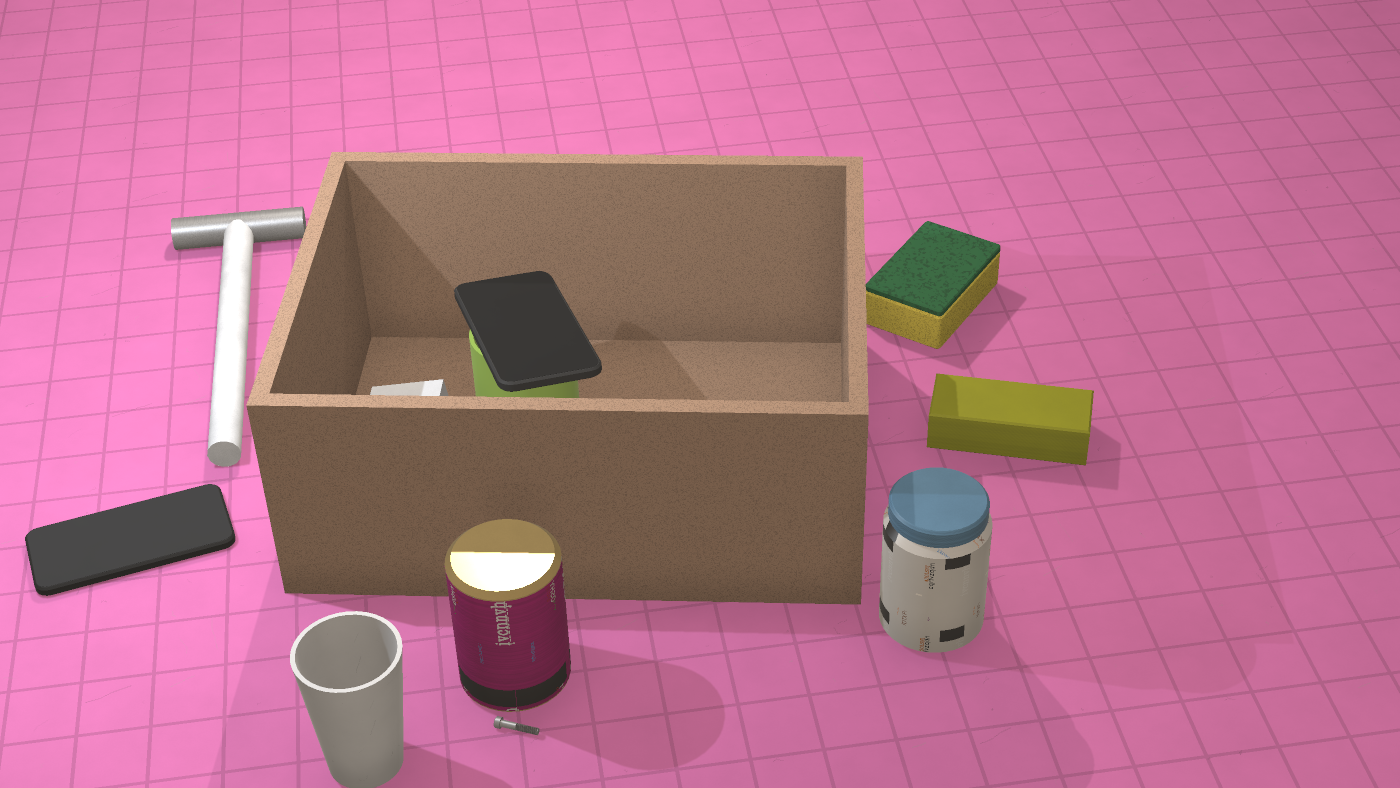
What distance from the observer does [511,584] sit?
1.300 metres

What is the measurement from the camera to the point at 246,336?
165.7 cm

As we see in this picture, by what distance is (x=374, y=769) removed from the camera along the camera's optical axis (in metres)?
1.306

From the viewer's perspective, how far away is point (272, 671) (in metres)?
1.397

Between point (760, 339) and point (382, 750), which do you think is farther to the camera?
point (760, 339)

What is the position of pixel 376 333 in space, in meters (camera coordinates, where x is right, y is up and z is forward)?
(-0.259, 0.048, 1.671)

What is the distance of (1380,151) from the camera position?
185.8cm

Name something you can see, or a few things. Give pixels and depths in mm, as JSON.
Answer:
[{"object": "sponge", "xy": [932, 284], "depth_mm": 1652}, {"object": "phone", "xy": [526, 331], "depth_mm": 1504}]

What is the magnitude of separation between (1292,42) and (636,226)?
2.538ft

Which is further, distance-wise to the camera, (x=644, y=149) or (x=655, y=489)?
(x=644, y=149)

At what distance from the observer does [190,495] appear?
4.997 ft

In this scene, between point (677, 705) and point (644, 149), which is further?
point (644, 149)

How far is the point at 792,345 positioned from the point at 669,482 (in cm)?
31.3

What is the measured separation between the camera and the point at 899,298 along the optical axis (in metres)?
1.641

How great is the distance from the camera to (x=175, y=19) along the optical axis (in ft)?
6.848

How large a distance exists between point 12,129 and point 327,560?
0.724 meters

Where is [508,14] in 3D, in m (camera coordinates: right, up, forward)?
(-0.191, 0.378, 2.082)

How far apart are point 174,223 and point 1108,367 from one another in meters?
0.783
